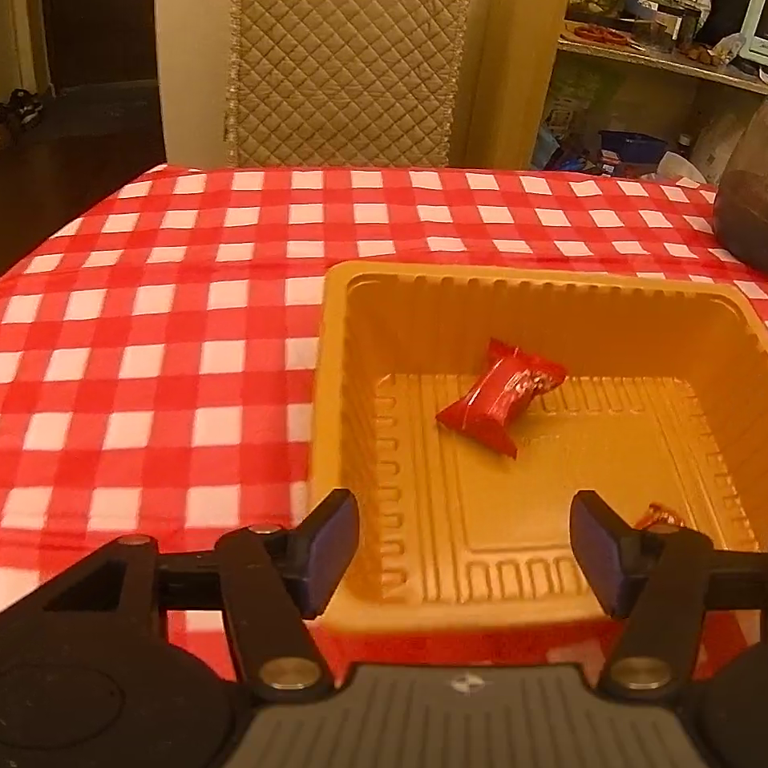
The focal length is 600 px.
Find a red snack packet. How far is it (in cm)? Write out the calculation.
Location: (515, 375)
Edges: (474, 439), (528, 353)
Span in pixels = √((528 - 474)² + (439 - 353)²) = 102 px
True span ≈ 5.8 cm
Distance = focal length × true span / span in pixels = 600 × 5.8 / 102 = 34.1 cm
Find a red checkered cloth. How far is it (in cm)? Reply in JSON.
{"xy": [127, 379], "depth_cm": 32.7}
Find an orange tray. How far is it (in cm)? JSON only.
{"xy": [680, 386], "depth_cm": 39.6}
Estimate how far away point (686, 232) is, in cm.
55.1
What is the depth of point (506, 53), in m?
1.061
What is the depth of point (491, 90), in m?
1.159
